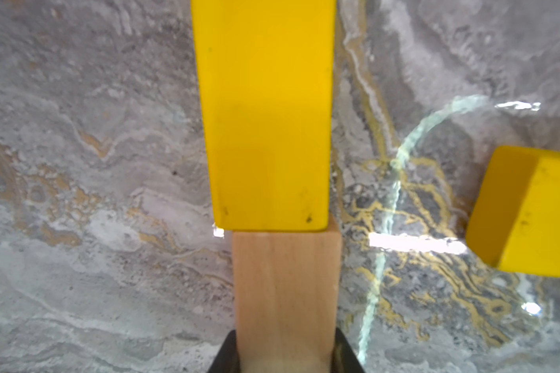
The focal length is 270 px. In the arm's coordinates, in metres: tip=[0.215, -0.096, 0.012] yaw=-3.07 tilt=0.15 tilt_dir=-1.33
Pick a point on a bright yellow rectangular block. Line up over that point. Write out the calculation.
Bright yellow rectangular block: at (266, 102)
Where the gripper would land: (285, 341)
Gap right in the image ≈ -0.004 m
Gap up in the image ≈ 0.076 m
Image right, in the arm's axes = (cos(yaw), sin(yaw)) = (cos(-3.07), sin(-3.07)) = (-0.997, -0.072)
Image up, in the arm's axes = (-sin(yaw), cos(yaw)) = (0.072, -0.997)
Move = gap right * image right + gap up * image up = -0.004 * (-0.997, -0.072) + 0.076 * (0.072, -0.997) = (0.009, -0.075) m
Target = tip + move = (0.215, -0.096) + (0.009, -0.075) = (0.224, -0.171) m
Distance to move = sqrt(0.009^2 + (-0.075)^2) = 0.076 m
Lined up to begin with (within 0.02 m)? 0.076 >= 0.02, so no
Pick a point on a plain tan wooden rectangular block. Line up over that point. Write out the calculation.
Plain tan wooden rectangular block: at (287, 286)
Where the gripper would land: (285, 341)
Gap right in the image ≈ 0.001 m
Gap up in the image ≈ 0.031 m
Image right, in the arm's axes = (cos(yaw), sin(yaw)) = (cos(-3.07), sin(-3.07)) = (-0.997, -0.072)
Image up, in the arm's axes = (-sin(yaw), cos(yaw)) = (0.072, -0.997)
Move = gap right * image right + gap up * image up = 0.001 * (-0.997, -0.072) + 0.031 * (0.072, -0.997) = (0.001, -0.031) m
Target = tip + move = (0.215, -0.096) + (0.001, -0.031) = (0.216, -0.127) m
Distance to move = sqrt(0.001^2 + (-0.031)^2) = 0.031 m
Lined up to begin with (within 0.02 m)? 0.031 >= 0.02, so no
